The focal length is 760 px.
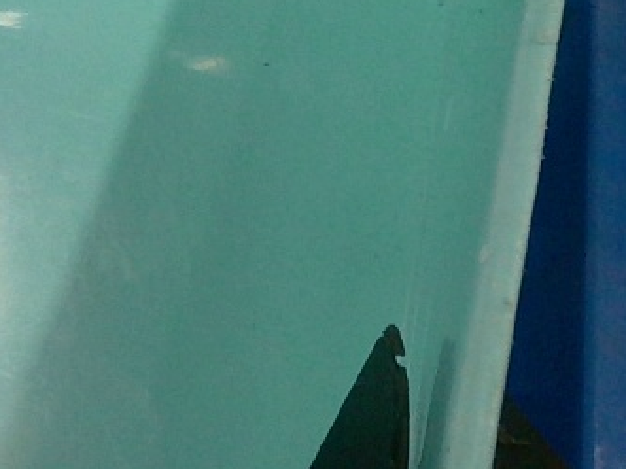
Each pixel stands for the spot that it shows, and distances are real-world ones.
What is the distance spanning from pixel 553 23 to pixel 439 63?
0.105 meters

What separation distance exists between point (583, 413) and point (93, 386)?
0.113 meters

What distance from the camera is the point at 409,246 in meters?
0.159

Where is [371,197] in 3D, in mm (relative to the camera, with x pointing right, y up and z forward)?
(13, 8, 162)

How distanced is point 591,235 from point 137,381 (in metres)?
0.122

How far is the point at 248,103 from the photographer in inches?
6.65

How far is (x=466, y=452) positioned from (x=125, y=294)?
0.102 meters

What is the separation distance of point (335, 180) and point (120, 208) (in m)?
0.047

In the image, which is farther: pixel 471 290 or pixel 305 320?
pixel 305 320

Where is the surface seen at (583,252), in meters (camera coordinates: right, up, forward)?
(0.072, -0.005, 0.197)

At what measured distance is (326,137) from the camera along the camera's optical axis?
0.547ft

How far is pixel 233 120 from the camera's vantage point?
0.168 meters

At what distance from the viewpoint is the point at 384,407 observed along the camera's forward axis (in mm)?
82

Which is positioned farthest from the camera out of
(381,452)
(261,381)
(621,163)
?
(621,163)

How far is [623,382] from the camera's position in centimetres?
18.1

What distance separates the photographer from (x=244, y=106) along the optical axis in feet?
0.554

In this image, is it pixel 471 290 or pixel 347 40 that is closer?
pixel 471 290

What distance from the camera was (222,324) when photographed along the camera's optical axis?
0.511ft

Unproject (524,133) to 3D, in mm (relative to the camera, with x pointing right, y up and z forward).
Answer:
(20, 9, 69)

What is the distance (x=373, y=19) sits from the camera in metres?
0.173

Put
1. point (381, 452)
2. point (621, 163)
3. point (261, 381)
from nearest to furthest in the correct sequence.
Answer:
point (381, 452) < point (261, 381) < point (621, 163)

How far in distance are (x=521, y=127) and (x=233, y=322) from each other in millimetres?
98

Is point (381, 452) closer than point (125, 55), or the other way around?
point (381, 452)
